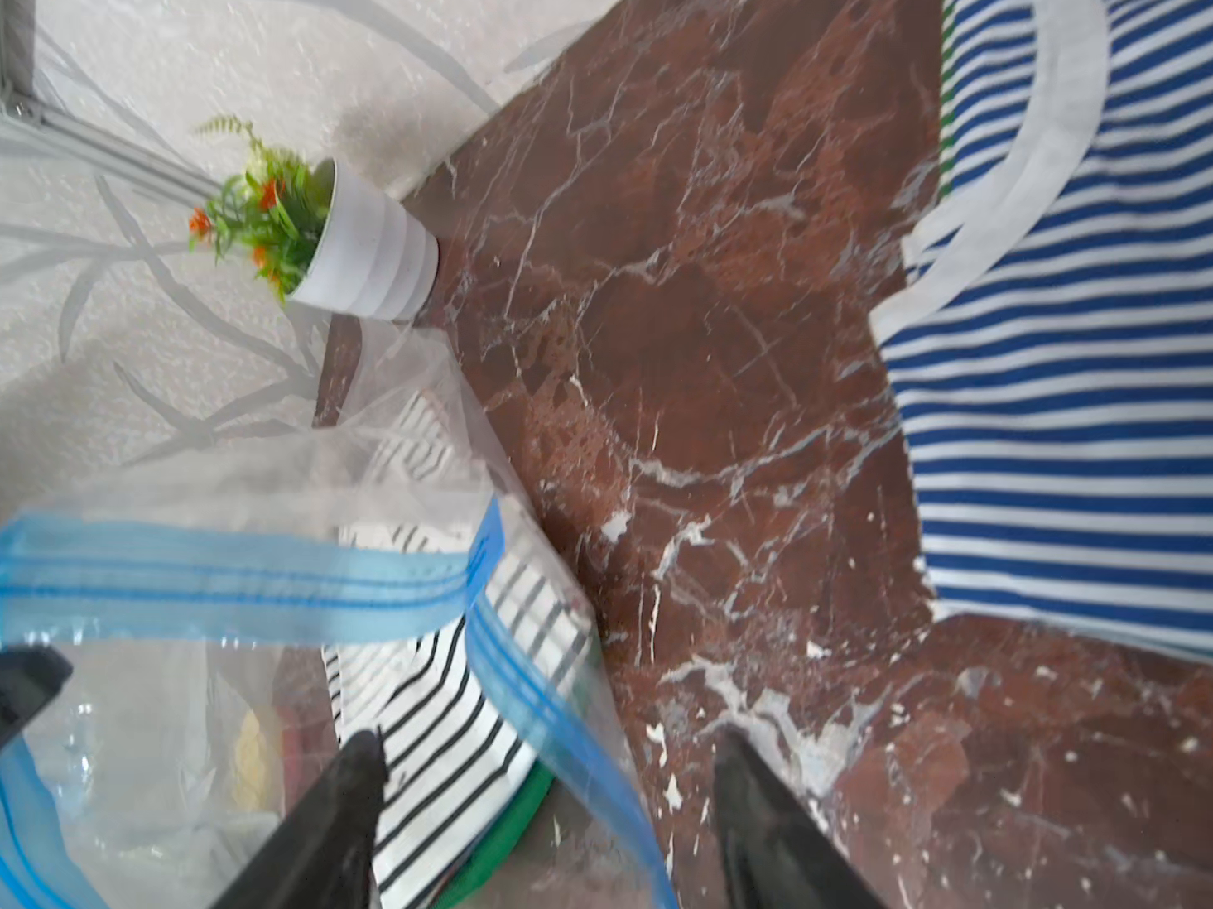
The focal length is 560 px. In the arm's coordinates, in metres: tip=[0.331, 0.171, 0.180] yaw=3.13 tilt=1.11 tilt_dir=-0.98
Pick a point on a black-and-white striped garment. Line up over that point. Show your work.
Black-and-white striped garment: pixel (444, 703)
Going straight down, the gripper lands at: (897, 712)
Gap right in the image ≈ -0.238 m
Gap up in the image ≈ -0.007 m
Image right, in the arm's axes = (cos(yaw), sin(yaw)) = (cos(3.13), sin(3.13)) = (-1.000, 0.012)
Image up, in the arm's axes = (-sin(yaw), cos(yaw)) = (-0.012, -1.000)
Move = gap right × image right + gap up × image up = -0.238 × (-1.000, 0.012) + (-0.007) × (-0.012, -1.000) = (0.238, 0.004) m
Goal = tip + move = (0.331, 0.171) + (0.238, 0.004) = (0.569, 0.175) m
Distance to move = √(0.238² + 0.004²) = 0.238 m
Already lined up (within 0.02 m)? 0.238 ≥ 0.02, so no
